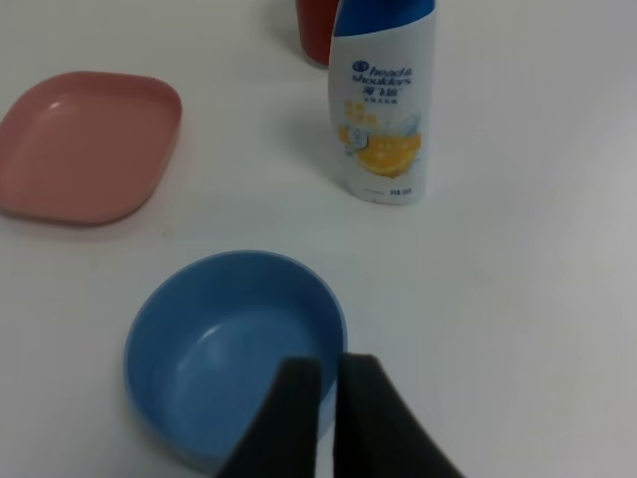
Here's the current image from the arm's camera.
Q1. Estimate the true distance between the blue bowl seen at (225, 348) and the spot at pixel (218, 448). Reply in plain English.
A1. Around 2.3 inches, point to point.

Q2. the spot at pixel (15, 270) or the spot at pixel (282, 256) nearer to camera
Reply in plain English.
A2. Closer: the spot at pixel (282, 256)

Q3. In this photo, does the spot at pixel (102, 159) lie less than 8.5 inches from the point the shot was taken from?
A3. no

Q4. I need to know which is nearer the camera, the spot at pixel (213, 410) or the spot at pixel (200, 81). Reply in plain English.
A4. The spot at pixel (213, 410) is closest.

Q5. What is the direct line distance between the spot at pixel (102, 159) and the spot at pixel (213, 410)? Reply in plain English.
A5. My estimate is 8.6 inches.

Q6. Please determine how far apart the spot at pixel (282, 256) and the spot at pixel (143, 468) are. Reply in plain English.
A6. Just about 5.3 inches.

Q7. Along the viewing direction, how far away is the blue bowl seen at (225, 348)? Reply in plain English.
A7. The depth is 16.0 inches.

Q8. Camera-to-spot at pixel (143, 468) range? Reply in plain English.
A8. About 14.8 inches.

